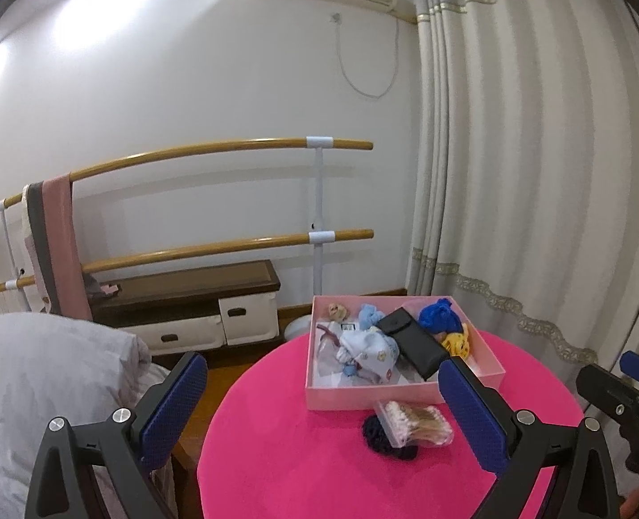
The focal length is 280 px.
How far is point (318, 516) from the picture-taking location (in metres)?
0.179

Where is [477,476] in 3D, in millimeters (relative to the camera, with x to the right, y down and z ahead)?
(166, 220, 193)

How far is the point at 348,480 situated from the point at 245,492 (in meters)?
0.103

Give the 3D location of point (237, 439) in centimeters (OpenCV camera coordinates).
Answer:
(-9.1, 19.8, 25.9)

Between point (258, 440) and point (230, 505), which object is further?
point (258, 440)

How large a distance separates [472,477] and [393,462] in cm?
9.1

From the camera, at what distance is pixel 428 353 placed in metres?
0.304

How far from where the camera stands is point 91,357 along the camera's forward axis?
0.410 metres

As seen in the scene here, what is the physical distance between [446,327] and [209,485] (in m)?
0.347

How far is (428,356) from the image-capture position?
0.988 ft

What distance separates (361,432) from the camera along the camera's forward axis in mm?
266

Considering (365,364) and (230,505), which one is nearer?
(230,505)

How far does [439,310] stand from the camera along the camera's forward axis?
358 millimetres

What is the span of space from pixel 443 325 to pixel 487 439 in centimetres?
30.8

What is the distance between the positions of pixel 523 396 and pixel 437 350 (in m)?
0.154

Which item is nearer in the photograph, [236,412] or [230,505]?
[230,505]

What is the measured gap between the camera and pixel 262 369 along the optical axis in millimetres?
367

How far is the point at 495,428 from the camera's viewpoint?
0.063 meters

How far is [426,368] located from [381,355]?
57mm

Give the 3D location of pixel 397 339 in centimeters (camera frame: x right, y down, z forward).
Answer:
(10.1, 10.1, 34.3)

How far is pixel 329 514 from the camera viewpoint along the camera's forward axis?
0.591 feet
